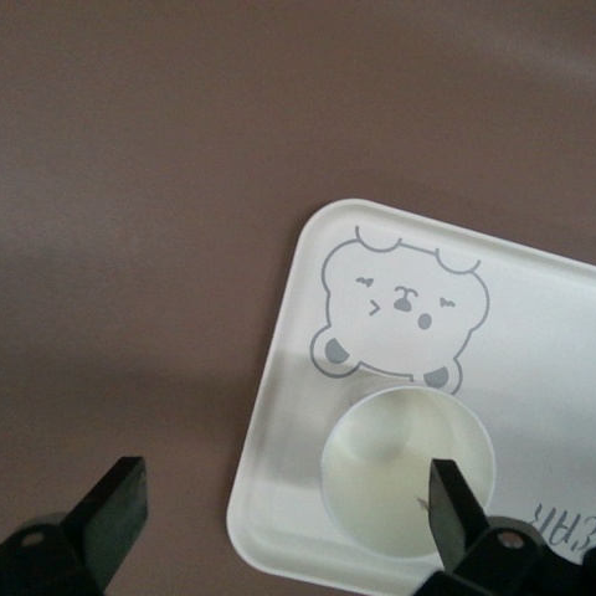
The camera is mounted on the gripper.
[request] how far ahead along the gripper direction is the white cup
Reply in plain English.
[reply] The white cup is 12 centimeters ahead.
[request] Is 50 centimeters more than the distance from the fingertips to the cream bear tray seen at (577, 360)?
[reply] Yes.
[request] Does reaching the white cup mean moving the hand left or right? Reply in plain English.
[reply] I'd say right.
